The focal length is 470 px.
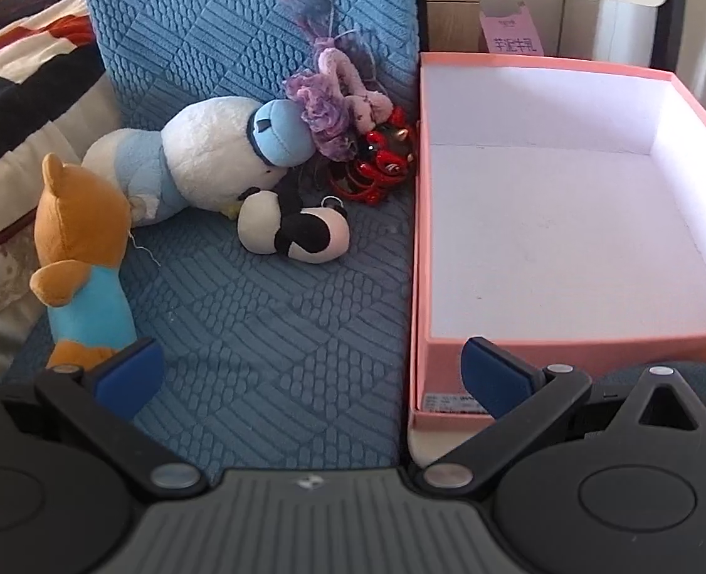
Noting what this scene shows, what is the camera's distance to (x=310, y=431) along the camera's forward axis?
0.34 m

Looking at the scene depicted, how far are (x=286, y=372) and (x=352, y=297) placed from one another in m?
0.09

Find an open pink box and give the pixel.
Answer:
[575,345]

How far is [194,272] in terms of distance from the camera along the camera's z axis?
0.43 metres

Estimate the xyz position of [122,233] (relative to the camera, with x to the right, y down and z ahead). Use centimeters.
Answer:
(-20.8, -4.5, 38.1)

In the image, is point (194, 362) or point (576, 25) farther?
point (576, 25)

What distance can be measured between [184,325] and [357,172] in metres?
0.22

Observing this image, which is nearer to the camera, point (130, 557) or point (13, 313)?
point (130, 557)

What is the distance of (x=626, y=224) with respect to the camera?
425mm

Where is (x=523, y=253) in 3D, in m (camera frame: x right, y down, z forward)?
(0.162, -0.028, 0.417)

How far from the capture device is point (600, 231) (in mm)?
425

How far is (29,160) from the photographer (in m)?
0.41

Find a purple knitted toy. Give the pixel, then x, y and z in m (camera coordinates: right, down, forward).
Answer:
[337, 106], at (-0.012, -0.159, 0.387)

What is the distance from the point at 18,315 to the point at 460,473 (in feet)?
1.74

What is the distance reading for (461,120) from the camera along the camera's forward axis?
484 mm

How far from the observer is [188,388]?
365mm

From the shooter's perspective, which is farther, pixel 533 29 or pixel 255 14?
pixel 533 29

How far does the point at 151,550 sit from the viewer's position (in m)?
0.04

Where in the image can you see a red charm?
(381, 160)

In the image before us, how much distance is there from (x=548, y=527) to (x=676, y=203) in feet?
1.71
